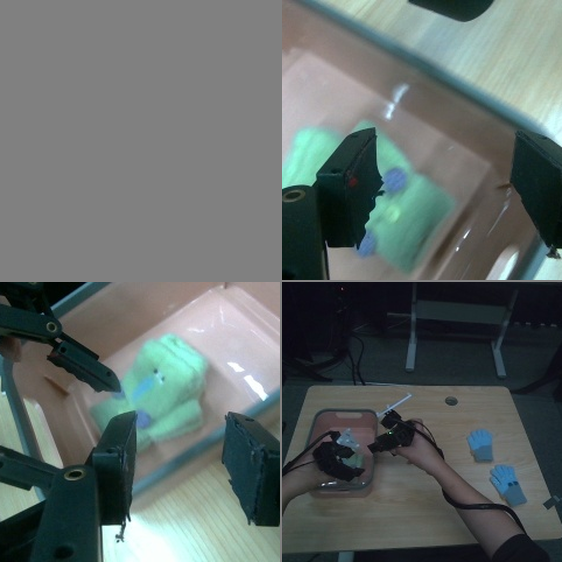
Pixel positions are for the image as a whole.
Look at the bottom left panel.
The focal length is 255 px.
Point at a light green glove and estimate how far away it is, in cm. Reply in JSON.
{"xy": [166, 393], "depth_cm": 21.4}
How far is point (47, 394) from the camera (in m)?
0.269
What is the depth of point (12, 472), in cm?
12.2
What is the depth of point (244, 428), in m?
0.089
